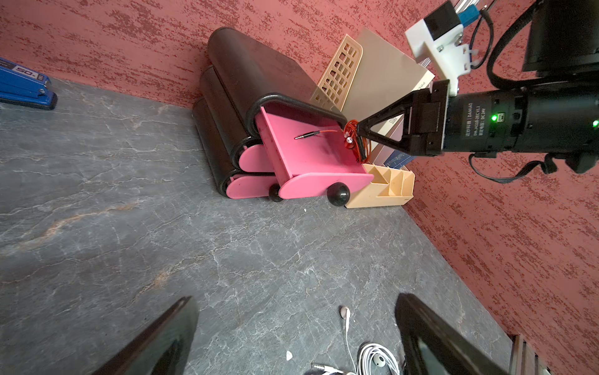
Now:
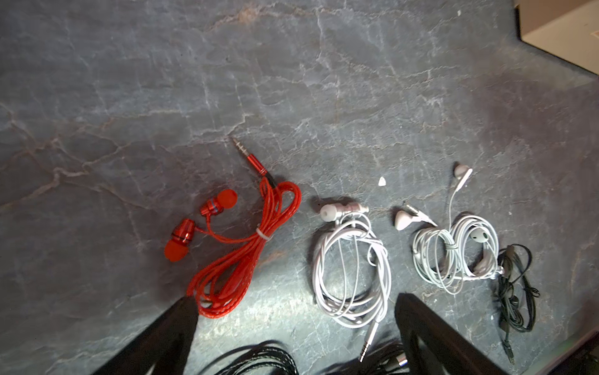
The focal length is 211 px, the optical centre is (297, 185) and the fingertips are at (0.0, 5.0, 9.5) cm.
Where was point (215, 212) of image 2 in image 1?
out of view
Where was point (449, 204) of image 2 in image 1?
[347, 345]
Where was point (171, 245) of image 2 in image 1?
out of view
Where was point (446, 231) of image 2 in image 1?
[353, 372]
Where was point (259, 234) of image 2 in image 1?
out of view
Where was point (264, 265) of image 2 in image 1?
out of view
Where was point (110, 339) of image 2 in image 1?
out of view
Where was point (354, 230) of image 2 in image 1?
out of view
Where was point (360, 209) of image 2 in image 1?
out of view
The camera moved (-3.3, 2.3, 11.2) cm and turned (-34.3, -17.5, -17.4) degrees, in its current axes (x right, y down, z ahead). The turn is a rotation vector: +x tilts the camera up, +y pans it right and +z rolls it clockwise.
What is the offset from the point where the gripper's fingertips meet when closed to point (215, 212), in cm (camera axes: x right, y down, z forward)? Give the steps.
In image 1: out of view, so can't triangulate
Estimated depth ≈ 13.3 cm
Right of the camera = (x - centre x) · depth / focal length = (215 - 297) · 13.3 / 211 = -5.2 cm
Down from the camera = (y - centre y) · depth / focal length = (212 - 185) · 13.3 / 211 = 1.7 cm
Offset = (right, down, depth) - fingertips = (-5.2, 1.7, 13.3) - (0.0, 5.0, 9.5) = (-5.2, -3.3, 3.8) cm
Would the fingertips close on that exact spot? no
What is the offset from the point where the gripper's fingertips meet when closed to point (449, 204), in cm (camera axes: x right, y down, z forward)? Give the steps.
In image 1: (347, 345)
Lens distortion: small, but non-square pixels can throw off triangulation
Estimated depth ≈ 23.2 cm
Right of the camera ≈ 16.8 cm
Down from the camera ≈ 1.9 cm
Offset = (right, down, depth) - fingertips = (16.8, 1.9, 23.2) - (0.0, 5.0, 9.5) = (16.8, -3.1, 13.7) cm
Would the fingertips close on that exact spot? no
